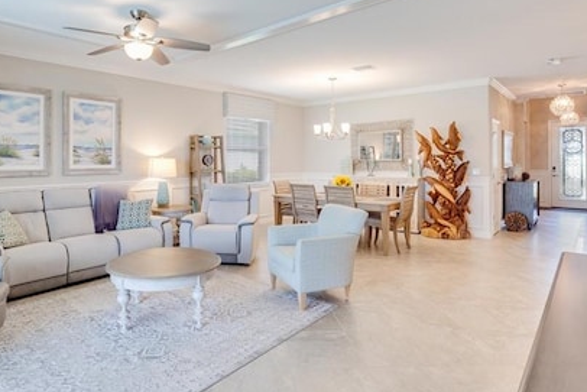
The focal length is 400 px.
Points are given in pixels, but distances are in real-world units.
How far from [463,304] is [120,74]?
194 inches

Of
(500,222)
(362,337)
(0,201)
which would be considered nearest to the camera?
(362,337)

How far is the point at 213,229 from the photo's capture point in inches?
188

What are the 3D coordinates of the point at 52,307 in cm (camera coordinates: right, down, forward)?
(-214, 98, 338)

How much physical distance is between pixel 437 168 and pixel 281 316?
4.58 m

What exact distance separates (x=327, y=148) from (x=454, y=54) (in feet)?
12.6

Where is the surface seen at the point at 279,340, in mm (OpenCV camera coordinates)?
(-121, 1039, 2982)

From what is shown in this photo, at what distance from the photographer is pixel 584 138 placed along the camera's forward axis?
10464 mm

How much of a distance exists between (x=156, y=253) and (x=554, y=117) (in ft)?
35.0

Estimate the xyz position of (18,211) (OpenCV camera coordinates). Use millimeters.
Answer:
(-2941, 169, 3954)

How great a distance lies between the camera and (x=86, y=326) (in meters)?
3.05

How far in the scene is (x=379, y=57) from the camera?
5.16 metres

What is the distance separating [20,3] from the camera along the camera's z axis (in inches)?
119

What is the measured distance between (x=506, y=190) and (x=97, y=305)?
740 centimetres

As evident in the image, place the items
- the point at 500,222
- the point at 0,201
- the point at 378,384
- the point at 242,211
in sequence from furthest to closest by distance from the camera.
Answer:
the point at 500,222 > the point at 242,211 > the point at 0,201 > the point at 378,384

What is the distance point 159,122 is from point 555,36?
5.03 m

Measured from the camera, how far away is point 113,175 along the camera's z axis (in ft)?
17.4

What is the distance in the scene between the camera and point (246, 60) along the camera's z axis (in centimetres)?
507

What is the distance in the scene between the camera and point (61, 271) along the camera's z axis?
147 inches

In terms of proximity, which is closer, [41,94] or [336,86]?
[41,94]

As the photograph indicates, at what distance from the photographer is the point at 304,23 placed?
12.4ft

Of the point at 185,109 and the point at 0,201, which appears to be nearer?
the point at 0,201
